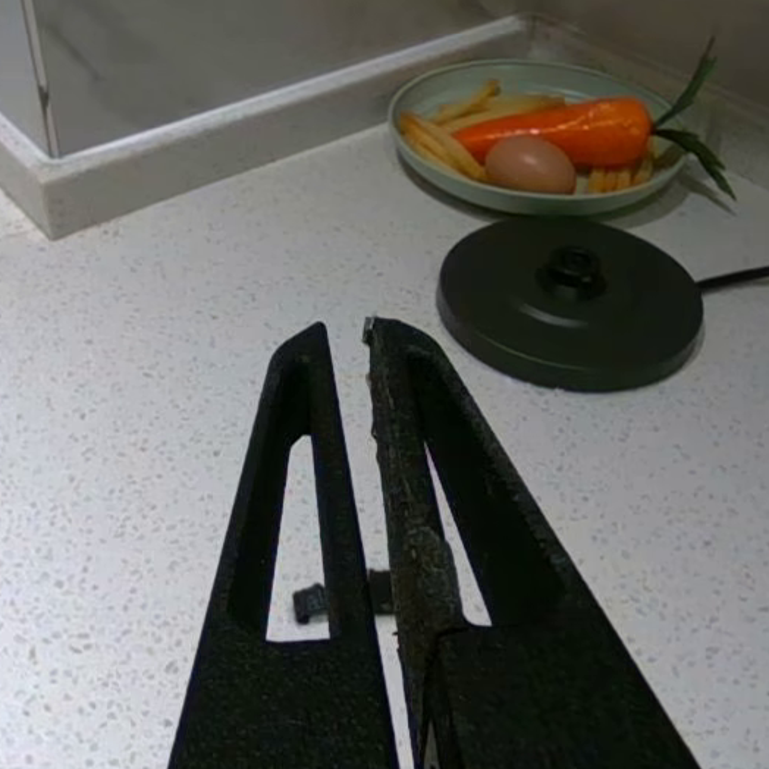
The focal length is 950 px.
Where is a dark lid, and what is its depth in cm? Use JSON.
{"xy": [567, 298], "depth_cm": 51.3}
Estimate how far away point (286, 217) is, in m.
0.605
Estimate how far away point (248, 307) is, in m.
0.535
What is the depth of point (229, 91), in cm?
62.6
